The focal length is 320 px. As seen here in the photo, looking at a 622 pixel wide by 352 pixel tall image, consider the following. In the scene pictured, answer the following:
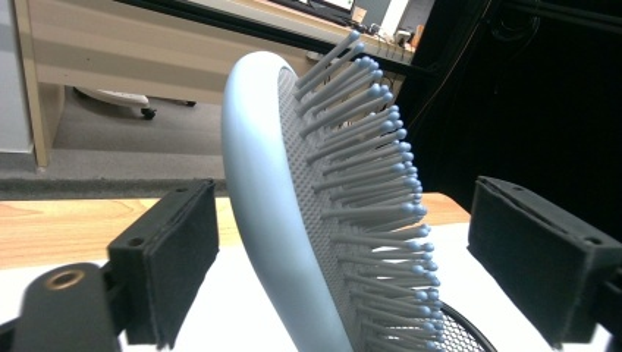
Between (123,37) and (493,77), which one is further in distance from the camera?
(493,77)

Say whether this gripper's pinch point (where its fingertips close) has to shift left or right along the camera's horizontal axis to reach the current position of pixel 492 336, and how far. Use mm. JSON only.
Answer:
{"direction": "right", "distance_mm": 160}

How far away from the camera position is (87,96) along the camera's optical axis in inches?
64.00

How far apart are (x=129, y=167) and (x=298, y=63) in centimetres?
81.1

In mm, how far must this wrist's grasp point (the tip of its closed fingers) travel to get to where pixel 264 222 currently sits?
49

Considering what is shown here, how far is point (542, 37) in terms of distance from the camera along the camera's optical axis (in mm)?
1107

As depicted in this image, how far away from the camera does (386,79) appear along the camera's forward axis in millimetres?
1525

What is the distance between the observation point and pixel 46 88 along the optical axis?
111.0 centimetres

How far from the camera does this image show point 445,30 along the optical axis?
1.183m

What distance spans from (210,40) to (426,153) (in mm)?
1004

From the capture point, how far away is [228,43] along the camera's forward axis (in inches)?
45.63

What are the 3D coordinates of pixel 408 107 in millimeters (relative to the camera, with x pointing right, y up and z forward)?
(415, 293, 1364)

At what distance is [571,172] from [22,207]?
4.435 feet

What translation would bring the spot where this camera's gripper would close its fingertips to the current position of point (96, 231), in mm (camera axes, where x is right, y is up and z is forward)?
(-199, -41, 165)

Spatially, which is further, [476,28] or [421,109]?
[421,109]

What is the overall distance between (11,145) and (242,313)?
4.134ft

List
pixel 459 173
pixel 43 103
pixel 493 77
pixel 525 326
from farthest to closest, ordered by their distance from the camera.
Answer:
pixel 459 173
pixel 493 77
pixel 43 103
pixel 525 326

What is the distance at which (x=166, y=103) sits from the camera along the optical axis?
6.077 ft

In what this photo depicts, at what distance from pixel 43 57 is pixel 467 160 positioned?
1.592m

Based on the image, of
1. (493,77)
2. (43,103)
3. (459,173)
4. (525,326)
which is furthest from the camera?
(459,173)

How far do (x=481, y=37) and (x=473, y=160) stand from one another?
490mm

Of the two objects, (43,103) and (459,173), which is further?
(459,173)

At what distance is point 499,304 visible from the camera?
34.0cm

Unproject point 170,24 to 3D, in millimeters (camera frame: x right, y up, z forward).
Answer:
(-466, 504, 1047)

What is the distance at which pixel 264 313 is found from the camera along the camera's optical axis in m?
0.243

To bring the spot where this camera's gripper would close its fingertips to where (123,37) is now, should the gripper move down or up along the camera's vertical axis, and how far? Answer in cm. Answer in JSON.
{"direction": "up", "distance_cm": 45.7}

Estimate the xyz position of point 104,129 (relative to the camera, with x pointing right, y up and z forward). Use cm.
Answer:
(-94.3, 21.2, 144.2)
